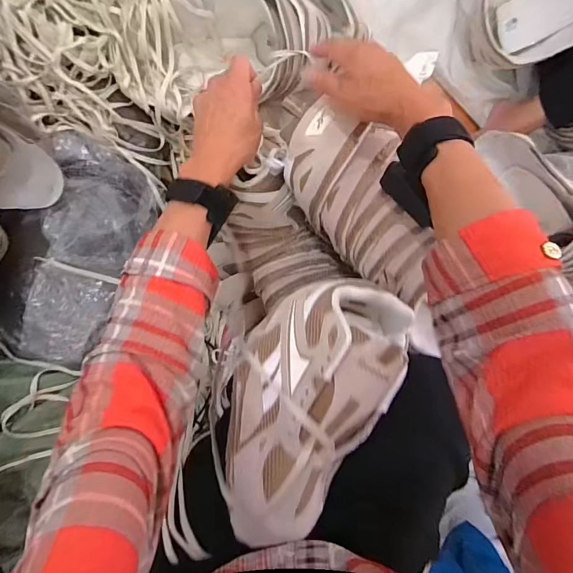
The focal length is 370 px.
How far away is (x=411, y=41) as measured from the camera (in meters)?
0.72

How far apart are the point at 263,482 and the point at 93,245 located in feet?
1.46

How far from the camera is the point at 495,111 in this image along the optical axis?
736mm

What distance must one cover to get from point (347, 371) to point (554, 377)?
140 millimetres

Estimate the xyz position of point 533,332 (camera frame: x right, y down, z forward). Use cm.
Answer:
(15.1, 2.8, 22.8)

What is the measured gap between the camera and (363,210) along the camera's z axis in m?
0.40

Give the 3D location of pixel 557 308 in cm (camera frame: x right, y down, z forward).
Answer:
(16.6, 1.4, 22.9)

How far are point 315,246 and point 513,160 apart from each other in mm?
435

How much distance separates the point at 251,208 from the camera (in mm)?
439

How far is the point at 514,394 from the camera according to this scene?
0.740ft

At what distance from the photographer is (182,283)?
0.31m

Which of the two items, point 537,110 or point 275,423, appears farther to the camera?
point 537,110

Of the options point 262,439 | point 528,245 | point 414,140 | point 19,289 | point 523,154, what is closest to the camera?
point 528,245

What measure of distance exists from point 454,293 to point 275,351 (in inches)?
6.26

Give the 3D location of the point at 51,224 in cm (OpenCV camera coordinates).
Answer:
(-34.5, -9.1, 54.9)

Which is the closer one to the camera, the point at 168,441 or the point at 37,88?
the point at 168,441

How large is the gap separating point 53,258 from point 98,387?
36.2 cm

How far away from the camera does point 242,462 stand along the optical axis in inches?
13.34

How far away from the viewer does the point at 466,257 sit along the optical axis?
0.26 meters

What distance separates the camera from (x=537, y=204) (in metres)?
0.67

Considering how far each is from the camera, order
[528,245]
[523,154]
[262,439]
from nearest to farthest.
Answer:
[528,245]
[262,439]
[523,154]

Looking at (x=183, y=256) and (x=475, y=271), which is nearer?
(x=475, y=271)

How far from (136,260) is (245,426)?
0.18 meters
